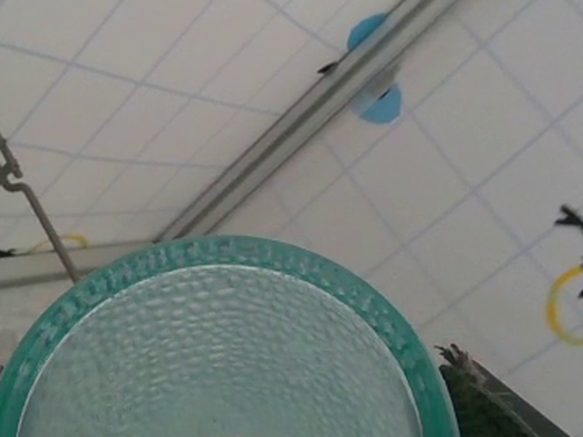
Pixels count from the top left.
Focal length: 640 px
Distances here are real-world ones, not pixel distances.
- Can you estimate how far the spot at [164, 319] is from the spot at [208, 275]?
- 0.8 cm
- Estimate how far the spot at [110, 187] lies from the spot at [555, 310] in the physical scene.
- 39.7 cm
- Which sits further from the lens, the spot at [164, 319] or the spot at [487, 213]?
- The spot at [487, 213]
- Which is the more distant of the spot at [555, 310] and the spot at [208, 275]?
- The spot at [555, 310]
- How far away from the viewer does the spot at [115, 171] sit?
- 53.1 cm
- how far is the spot at [76, 161] from the spot at [487, 213] in real life
- 36.3 cm
- I want to know how far the spot at [76, 161] is from the camera.
- 47.9 cm
- Along the viewing direction, how far away is the spot at [110, 187]?
- 54.8 cm
